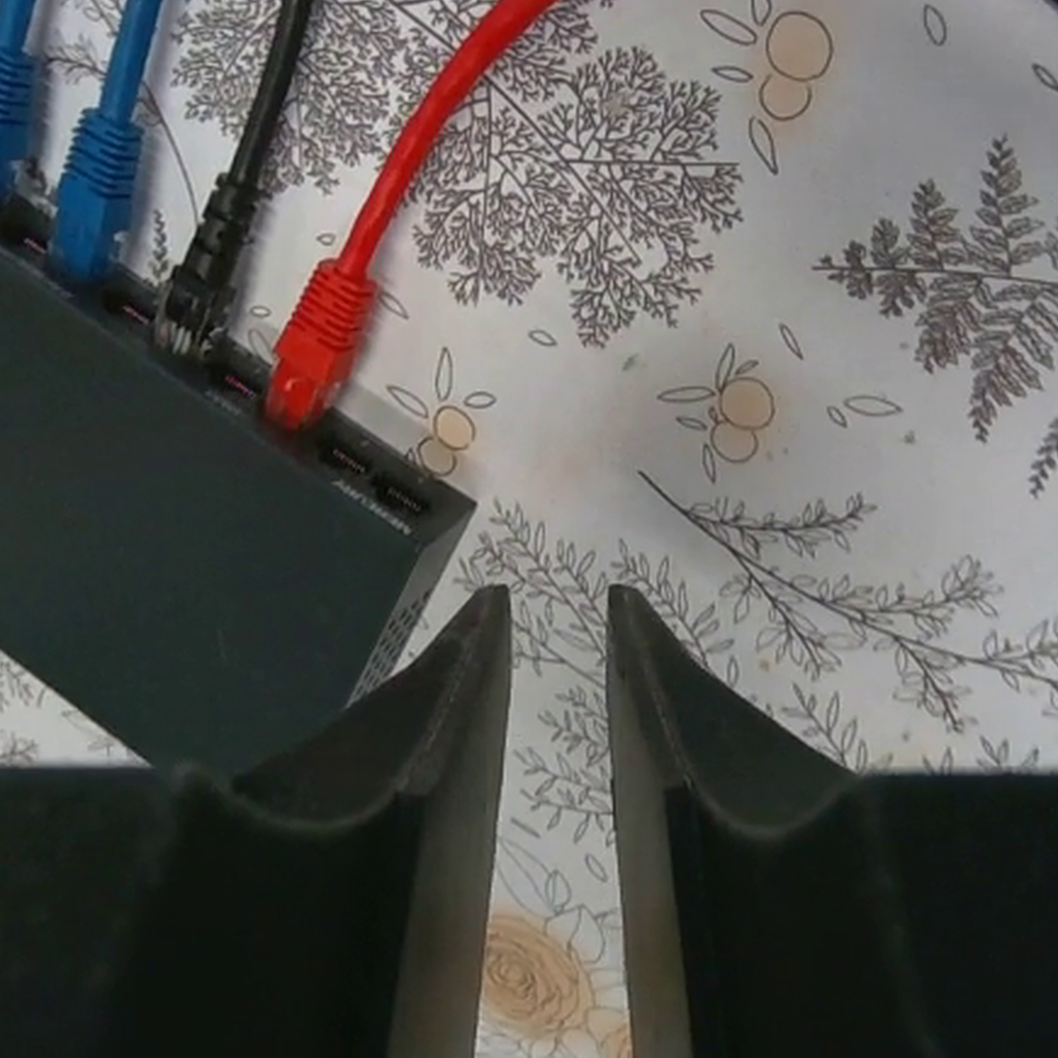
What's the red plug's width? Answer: 0.014 metres
